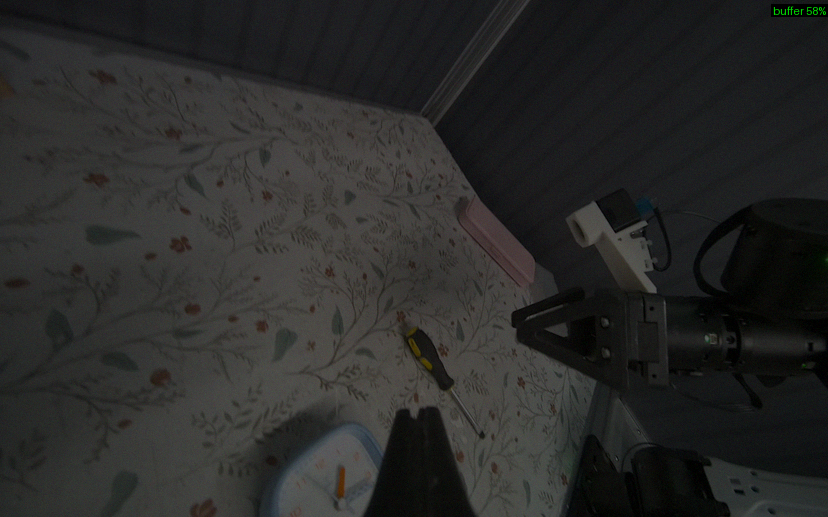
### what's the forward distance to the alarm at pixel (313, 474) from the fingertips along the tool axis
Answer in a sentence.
The forward offset of the alarm at pixel (313, 474) from the gripper's fingertips along the tool axis is 2.5 inches.

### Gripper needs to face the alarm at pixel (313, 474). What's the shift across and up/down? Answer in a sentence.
To line the gripper up with the alarm at pixel (313, 474), it should move 2.9 inches left and 5.7 inches down.

